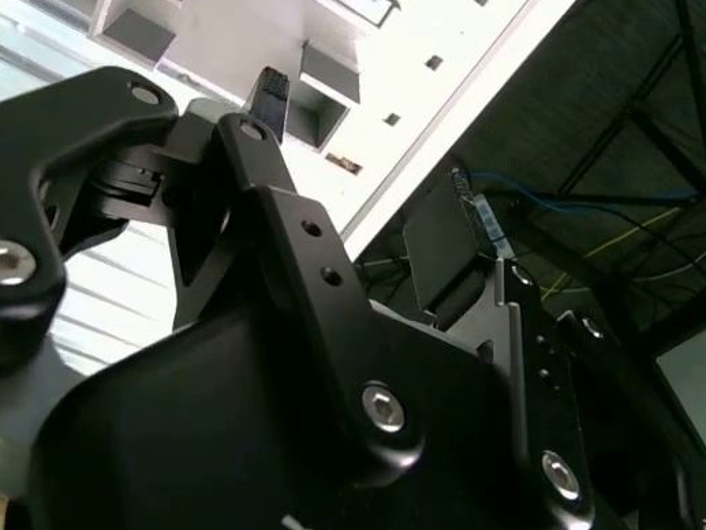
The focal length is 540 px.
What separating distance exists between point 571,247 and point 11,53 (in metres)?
1.391

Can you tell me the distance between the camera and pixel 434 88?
306mm

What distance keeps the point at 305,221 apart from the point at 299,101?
0.227m

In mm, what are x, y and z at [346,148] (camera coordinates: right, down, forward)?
(-4, -71, 330)

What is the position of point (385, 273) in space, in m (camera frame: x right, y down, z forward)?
(0.090, 0.025, 1.544)

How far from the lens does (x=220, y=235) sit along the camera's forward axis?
0.101 m

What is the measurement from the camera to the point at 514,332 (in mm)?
103

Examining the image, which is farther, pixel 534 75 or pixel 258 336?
pixel 534 75

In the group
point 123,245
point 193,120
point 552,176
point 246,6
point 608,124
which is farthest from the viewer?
point 552,176

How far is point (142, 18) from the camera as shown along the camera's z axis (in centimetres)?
26.6

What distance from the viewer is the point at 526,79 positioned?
46.04 inches

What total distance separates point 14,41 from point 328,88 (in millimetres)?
179

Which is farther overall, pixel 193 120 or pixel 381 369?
pixel 193 120

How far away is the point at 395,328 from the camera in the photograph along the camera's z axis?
3.73 inches

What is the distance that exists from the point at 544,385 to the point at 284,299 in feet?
0.154

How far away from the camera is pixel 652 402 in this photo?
0.382ft

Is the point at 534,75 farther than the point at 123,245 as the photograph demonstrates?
Yes

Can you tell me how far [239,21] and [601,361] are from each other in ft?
0.783

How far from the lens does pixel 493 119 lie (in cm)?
122.8

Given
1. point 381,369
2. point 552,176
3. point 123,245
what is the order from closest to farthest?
point 381,369 < point 123,245 < point 552,176

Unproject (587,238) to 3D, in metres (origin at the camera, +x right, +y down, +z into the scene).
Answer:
(0.603, -0.069, 1.427)

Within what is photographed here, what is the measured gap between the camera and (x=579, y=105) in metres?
1.212

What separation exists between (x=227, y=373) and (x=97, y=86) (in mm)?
61
